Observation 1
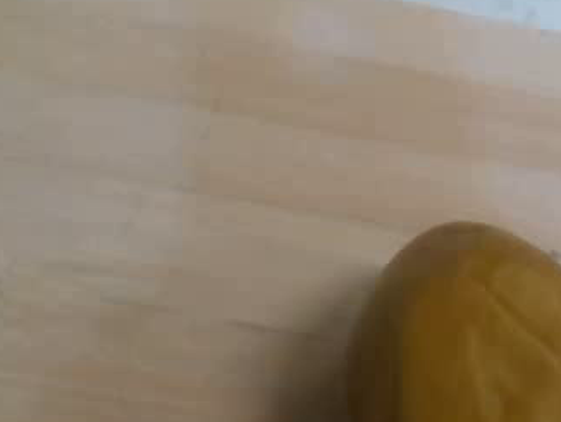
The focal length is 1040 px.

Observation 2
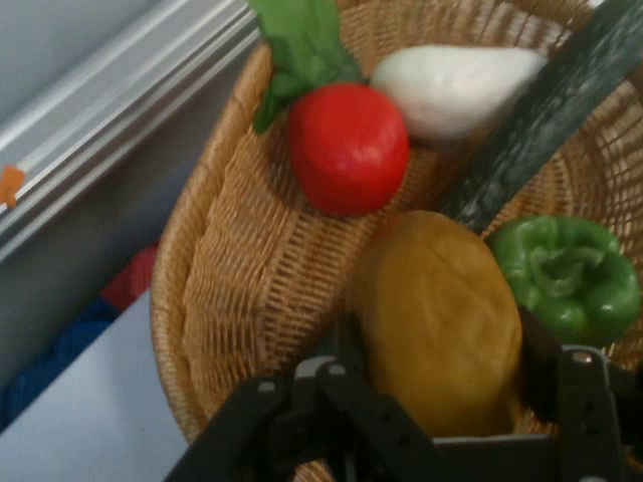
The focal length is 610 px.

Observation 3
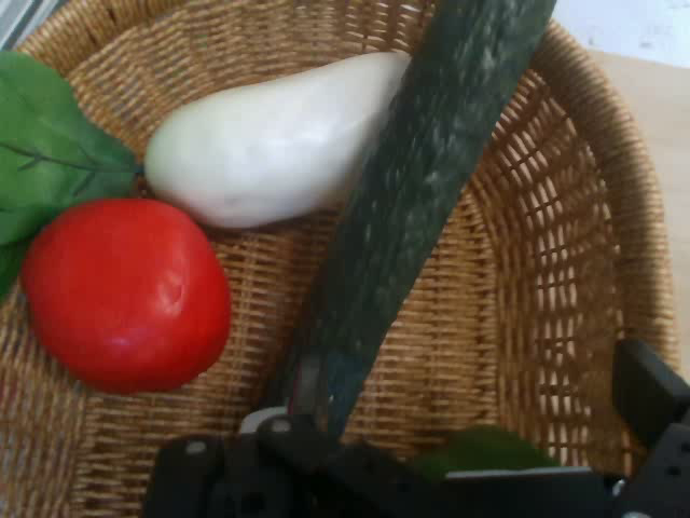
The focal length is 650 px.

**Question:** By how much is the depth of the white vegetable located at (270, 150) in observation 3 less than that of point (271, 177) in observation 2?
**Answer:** 0.128 m

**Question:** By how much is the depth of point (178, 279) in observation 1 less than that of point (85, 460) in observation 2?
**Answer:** 0.070 m

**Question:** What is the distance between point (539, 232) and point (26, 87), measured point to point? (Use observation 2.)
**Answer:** 0.318 m

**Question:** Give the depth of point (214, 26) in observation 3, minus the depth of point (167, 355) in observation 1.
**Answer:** 0.059 m

